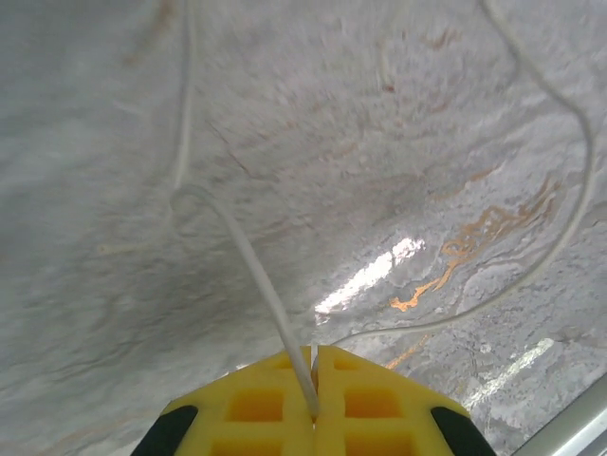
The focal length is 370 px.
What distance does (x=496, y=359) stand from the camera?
13.9 cm

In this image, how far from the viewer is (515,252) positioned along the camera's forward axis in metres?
0.135

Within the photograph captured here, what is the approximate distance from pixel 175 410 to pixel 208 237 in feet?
0.191

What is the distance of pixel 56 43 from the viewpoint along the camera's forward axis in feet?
0.326

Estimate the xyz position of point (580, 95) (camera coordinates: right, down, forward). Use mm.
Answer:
(99, -48, 134)

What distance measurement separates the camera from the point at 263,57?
0.110 m

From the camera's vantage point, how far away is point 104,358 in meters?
0.111

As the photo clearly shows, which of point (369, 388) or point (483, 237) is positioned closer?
point (369, 388)

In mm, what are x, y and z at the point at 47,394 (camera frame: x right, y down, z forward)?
(-77, 49, 108)

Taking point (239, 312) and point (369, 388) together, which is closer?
point (369, 388)

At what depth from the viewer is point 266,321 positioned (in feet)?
0.392

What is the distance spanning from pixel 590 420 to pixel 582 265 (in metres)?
0.064

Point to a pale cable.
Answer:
(248, 256)

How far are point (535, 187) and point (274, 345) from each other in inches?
4.26

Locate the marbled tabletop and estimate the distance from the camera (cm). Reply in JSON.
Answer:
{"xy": [446, 133], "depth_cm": 12.5}

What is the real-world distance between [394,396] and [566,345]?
0.381 ft

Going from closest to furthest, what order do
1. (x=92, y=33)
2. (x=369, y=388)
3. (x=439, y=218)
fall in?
(x=369, y=388), (x=92, y=33), (x=439, y=218)

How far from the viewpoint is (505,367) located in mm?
140

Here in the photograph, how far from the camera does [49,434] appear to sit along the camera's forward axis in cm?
11.0
